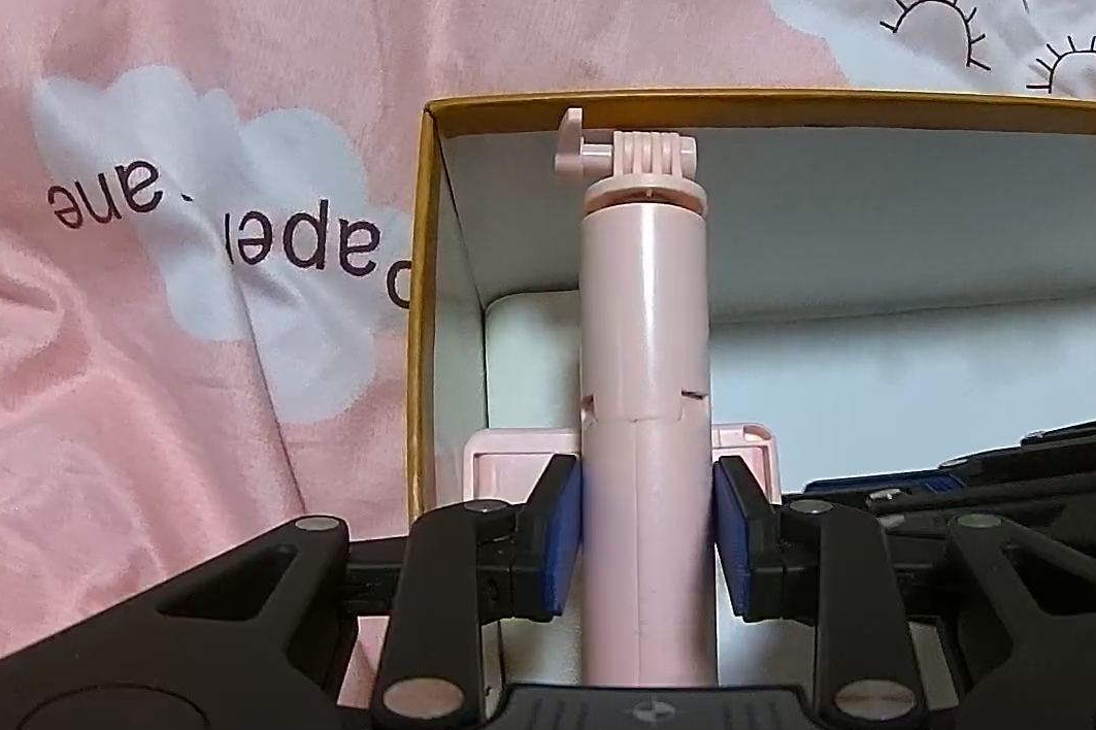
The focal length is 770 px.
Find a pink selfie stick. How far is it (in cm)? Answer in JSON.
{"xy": [645, 373], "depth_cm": 14.4}
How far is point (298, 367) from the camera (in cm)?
21.1
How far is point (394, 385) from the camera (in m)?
0.227
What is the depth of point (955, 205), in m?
0.220
